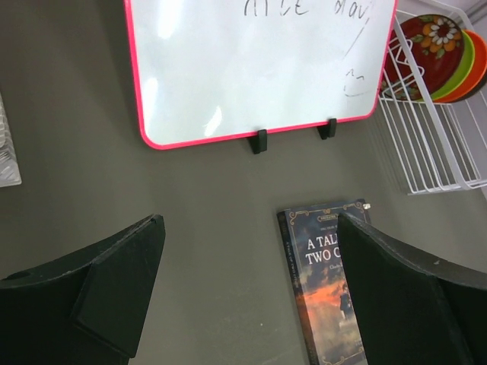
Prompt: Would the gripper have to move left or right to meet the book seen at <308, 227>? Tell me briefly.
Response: Right, I think.

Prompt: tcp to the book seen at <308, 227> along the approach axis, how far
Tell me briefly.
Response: Around 13.5 cm to go.

